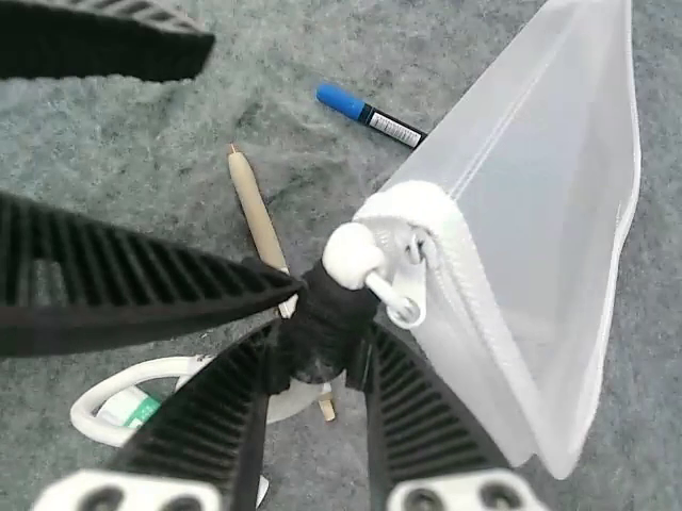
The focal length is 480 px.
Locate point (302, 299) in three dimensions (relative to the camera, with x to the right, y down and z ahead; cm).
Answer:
(-1.2, 1.1, 12.4)

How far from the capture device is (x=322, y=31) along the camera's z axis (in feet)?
0.882

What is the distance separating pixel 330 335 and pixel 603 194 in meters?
0.232

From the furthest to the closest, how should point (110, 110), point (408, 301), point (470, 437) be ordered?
point (110, 110)
point (408, 301)
point (470, 437)

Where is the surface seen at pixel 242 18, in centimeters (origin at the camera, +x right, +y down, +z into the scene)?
(-5.9, -12.9, 26.2)

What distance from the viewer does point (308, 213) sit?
25.4 centimetres

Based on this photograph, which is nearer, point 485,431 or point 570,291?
point 485,431

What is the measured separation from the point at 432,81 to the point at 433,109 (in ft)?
0.054

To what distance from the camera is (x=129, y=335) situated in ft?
0.306

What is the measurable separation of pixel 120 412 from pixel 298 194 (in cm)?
13.3

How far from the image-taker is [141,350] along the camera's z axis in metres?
0.236

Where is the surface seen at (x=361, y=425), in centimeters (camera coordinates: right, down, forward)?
(0.6, 8.6, 24.4)

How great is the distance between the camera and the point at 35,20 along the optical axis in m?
0.109

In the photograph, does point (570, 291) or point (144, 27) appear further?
point (570, 291)

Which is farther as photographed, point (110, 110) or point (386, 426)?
point (110, 110)

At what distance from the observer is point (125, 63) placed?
12.4 centimetres

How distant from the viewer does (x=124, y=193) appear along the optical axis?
0.241 m

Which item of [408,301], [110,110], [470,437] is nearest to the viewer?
[470,437]

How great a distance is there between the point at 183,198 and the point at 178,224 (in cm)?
1.3

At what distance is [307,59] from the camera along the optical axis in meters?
0.265

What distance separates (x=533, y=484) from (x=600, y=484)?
40 millimetres

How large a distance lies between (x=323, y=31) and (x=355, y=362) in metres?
0.212

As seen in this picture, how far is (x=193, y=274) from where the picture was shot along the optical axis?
10.7cm
